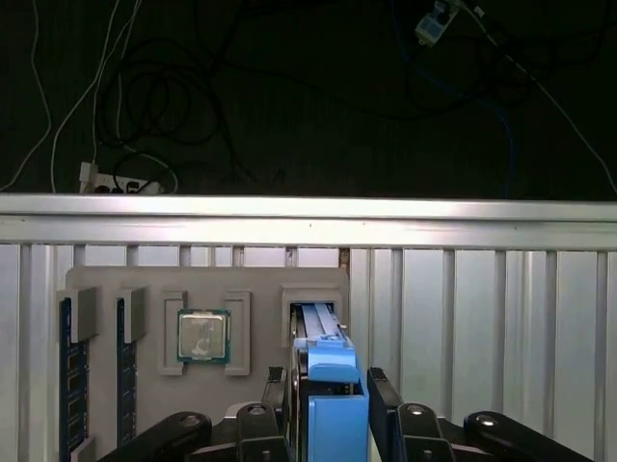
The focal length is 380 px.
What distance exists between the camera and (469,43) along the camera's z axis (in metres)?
1.127

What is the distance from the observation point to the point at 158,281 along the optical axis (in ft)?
0.906

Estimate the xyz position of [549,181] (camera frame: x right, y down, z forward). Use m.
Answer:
(0.729, -0.165, 1.141)

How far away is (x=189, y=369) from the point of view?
0.904 ft

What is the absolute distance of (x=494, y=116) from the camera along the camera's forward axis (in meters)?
1.134

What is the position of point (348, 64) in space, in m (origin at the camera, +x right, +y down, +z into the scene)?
(0.118, -0.508, 1.124)

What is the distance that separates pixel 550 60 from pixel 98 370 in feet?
4.523

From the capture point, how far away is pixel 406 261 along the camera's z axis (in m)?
0.288

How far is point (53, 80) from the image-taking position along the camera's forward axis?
1129mm

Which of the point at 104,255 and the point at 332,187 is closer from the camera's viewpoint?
the point at 104,255

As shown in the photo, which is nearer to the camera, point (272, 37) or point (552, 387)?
point (552, 387)

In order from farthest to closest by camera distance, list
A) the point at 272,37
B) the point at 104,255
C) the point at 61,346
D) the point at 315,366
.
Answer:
1. the point at 272,37
2. the point at 104,255
3. the point at 61,346
4. the point at 315,366

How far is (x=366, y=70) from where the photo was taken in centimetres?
112.5

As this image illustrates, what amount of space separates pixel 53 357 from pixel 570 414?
396 mm

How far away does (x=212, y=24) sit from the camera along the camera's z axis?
1.120m

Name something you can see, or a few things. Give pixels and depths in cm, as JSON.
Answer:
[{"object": "disk", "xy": [328, 405], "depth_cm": 12.7}, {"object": "grey parts holder", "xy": [146, 290], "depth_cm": 27.4}, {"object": "ribbed aluminium table", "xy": [482, 328], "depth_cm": 28.9}, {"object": "processor chip", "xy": [203, 337], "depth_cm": 26.5}]

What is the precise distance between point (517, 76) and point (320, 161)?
2.115 ft

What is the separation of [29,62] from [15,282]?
1.185 meters
